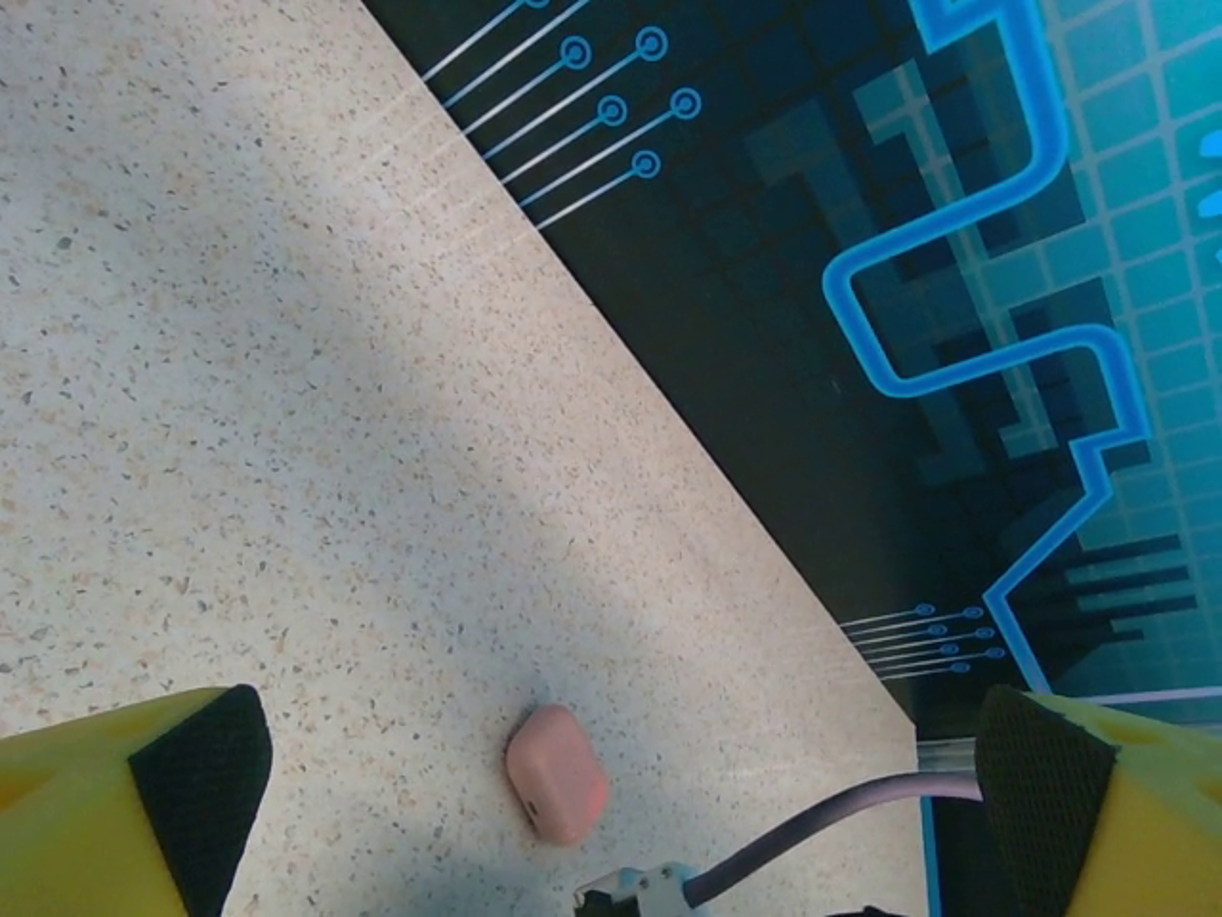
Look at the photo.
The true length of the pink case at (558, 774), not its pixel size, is 6 cm.
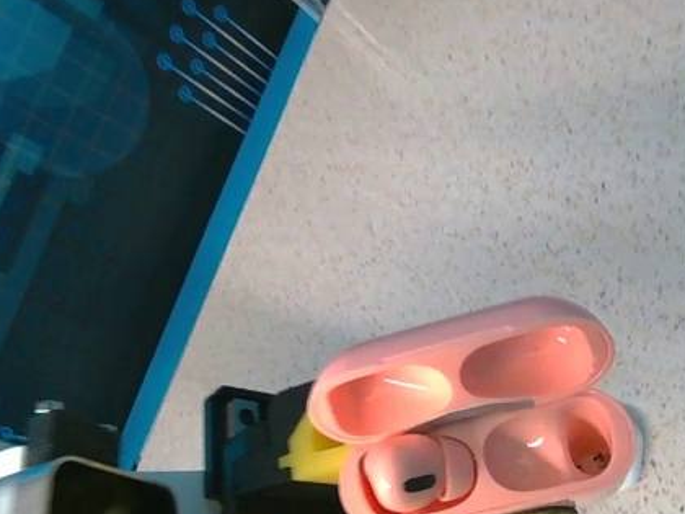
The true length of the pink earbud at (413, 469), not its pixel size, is 2 cm.
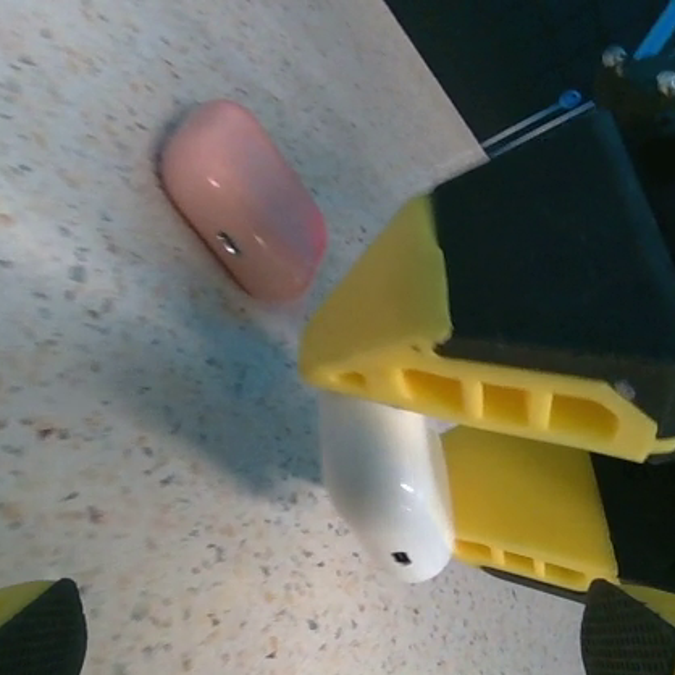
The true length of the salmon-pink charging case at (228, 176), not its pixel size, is 6 cm.
